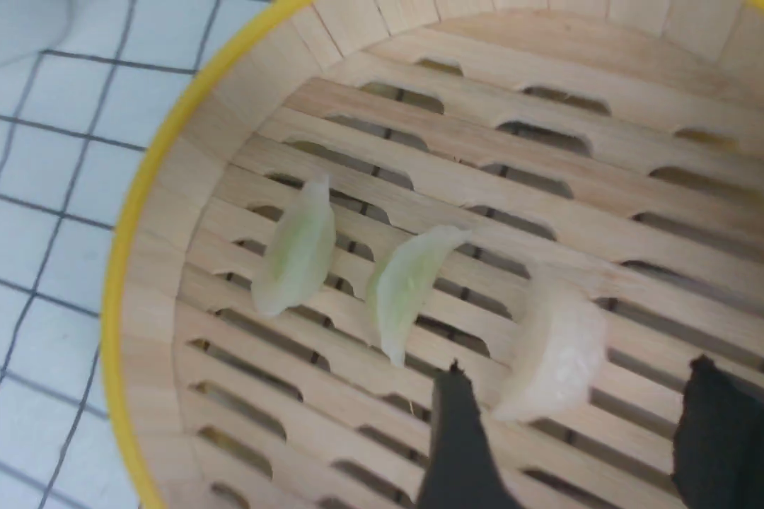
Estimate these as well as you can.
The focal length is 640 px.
A ruler laid along the cream dumpling near (557, 354) would read about 0.043 meters.
Along the camera's viewing axis, the cream dumpling near (557, 354) is 0.200 meters out.
